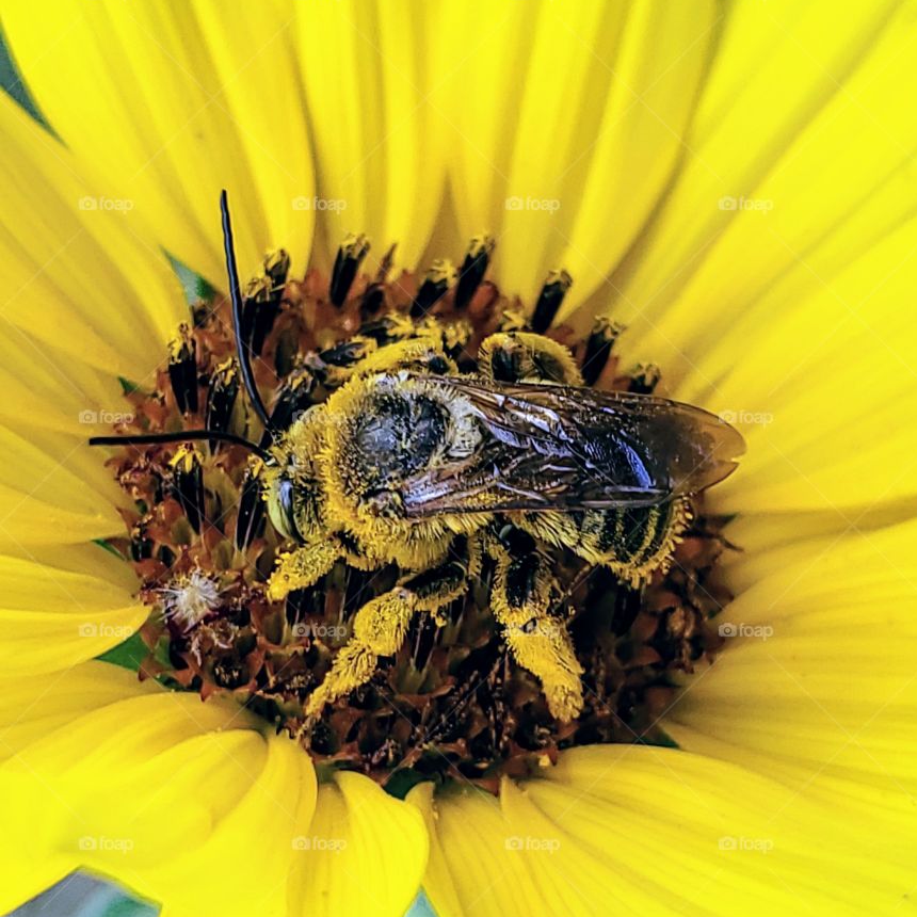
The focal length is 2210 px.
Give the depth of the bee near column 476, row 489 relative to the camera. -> 7.5 cm
